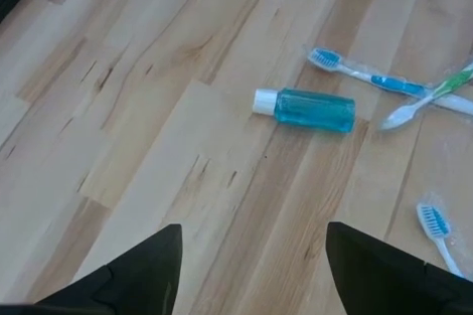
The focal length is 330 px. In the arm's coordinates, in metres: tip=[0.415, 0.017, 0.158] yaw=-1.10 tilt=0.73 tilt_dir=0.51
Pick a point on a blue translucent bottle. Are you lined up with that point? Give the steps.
Blue translucent bottle: pixel (308, 109)
Spot straight below the gripper: (248, 276)
Offset right in the image ≈ 0.056 m
Offset up in the image ≈ 0.141 m
Image right, in the arm's axes = (cos(yaw), sin(yaw)) = (cos(-1.10), sin(-1.10)) = (0.454, -0.891)
Image up, in the arm's axes = (-sin(yaw), cos(yaw)) = (0.891, 0.454)
Move = offset right × image right + offset up × image up = 0.056 × (0.454, -0.891) + 0.141 × (0.891, 0.454) = (0.151, 0.014) m
Target = tip + move = (0.415, 0.017) + (0.151, 0.014) = (0.566, 0.031) m
Length of the move = √(0.151² + 0.014²) = 0.152 m
Lined up (within 0.02 m)? 0.152 ≥ 0.02, so no
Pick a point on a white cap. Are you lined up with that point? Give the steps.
White cap: pixel (265, 98)
Spot straight below the gripper: (248, 276)
Offset right in the image ≈ 0.018 m
Offset up in the image ≈ 0.152 m
Image right, in the arm's axes = (cos(yaw), sin(yaw)) = (cos(-1.10), sin(-1.10)) = (0.454, -0.891)
Image up, in the arm's axes = (-sin(yaw), cos(yaw)) = (0.891, 0.454)
Move = offset right × image right + offset up × image up = 0.018 × (0.454, -0.891) + 0.152 × (0.891, 0.454) = (0.144, 0.053) m
Target = tip + move = (0.415, 0.017) + (0.144, 0.053) = (0.559, 0.070) m
Length of the move = √(0.144² + 0.053²) = 0.153 m
Lined up (within 0.02 m)? 0.153 ≥ 0.02, so no
